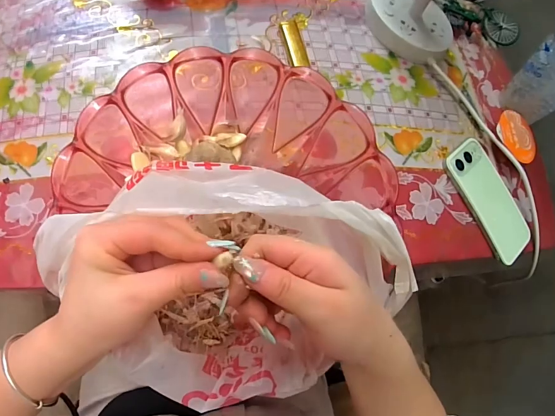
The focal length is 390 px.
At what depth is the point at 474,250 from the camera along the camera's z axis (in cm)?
43.0

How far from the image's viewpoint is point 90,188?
36.6 centimetres

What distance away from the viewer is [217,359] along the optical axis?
0.908ft

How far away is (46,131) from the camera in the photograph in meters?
0.373

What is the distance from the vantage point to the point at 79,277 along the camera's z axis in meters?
0.190

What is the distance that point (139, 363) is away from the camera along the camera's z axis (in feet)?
0.772

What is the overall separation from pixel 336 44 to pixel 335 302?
37.9 cm

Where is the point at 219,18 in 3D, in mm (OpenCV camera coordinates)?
(-61, -242, 454)

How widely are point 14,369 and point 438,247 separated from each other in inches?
16.89

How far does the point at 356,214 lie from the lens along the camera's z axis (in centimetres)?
25.3

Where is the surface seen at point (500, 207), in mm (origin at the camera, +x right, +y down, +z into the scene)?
(296, -7, 447)

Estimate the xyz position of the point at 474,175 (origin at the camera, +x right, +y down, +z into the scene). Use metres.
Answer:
(0.255, -0.044, 0.449)

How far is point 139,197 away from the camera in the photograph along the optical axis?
229mm

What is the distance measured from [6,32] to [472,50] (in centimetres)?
69.0

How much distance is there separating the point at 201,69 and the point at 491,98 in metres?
0.424

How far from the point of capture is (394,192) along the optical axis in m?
0.315
